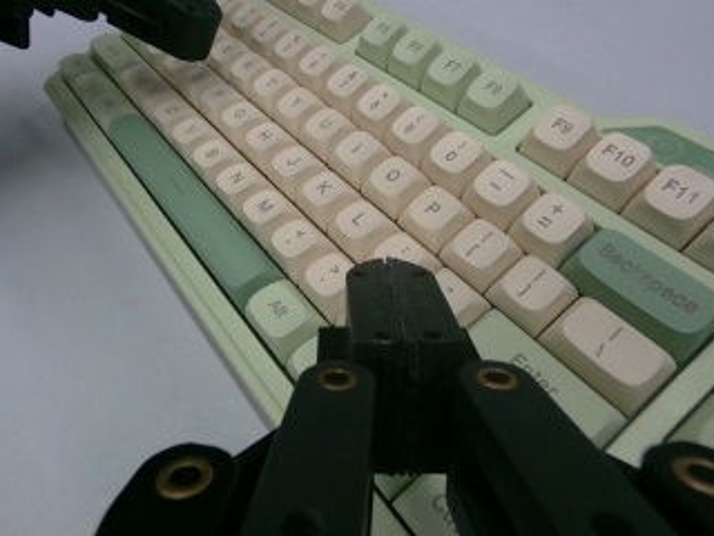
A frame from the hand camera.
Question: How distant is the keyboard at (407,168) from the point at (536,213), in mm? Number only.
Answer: 44

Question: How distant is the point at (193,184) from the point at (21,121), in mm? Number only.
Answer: 167

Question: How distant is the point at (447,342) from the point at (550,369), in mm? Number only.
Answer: 55

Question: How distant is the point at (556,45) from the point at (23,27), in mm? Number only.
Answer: 228

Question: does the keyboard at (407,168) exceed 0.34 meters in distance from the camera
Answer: No

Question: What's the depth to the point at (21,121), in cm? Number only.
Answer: 26.9

